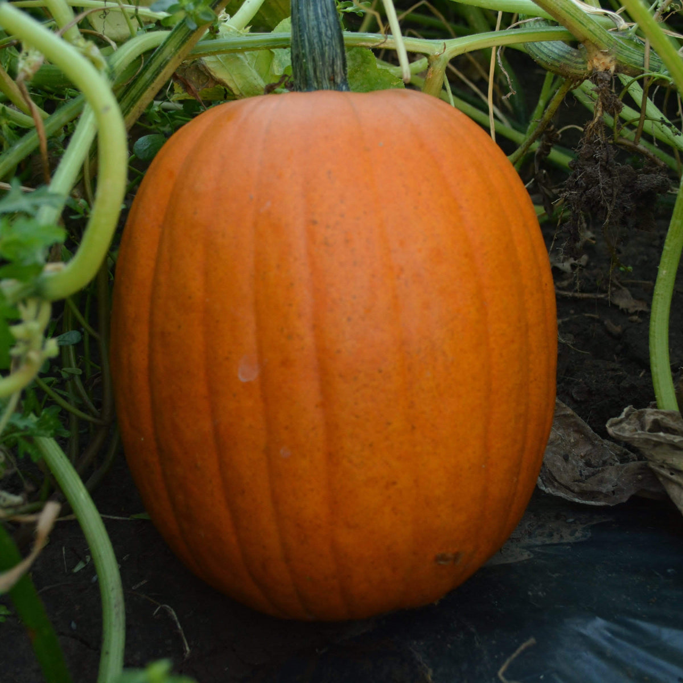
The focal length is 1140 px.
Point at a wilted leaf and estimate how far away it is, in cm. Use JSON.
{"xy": [590, 465], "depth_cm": 79.0}
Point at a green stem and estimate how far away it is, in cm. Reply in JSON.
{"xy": [542, 120], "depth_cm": 81.1}
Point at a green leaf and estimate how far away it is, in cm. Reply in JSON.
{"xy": [249, 65], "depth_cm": 77.2}
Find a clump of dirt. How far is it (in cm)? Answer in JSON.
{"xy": [609, 182], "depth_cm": 74.1}
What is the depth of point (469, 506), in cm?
65.6
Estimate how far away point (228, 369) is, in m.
0.629
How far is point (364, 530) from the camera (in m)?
0.640
